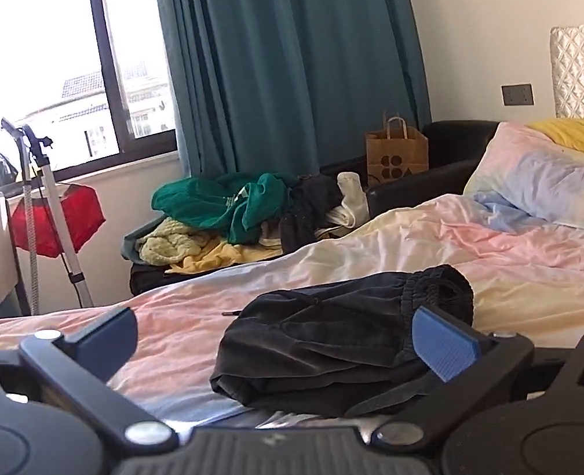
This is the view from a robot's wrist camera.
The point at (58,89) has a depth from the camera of 1.91 m.
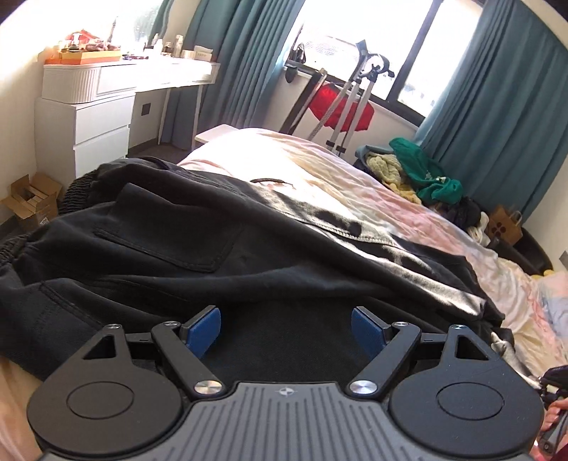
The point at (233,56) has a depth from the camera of 1.54 m.
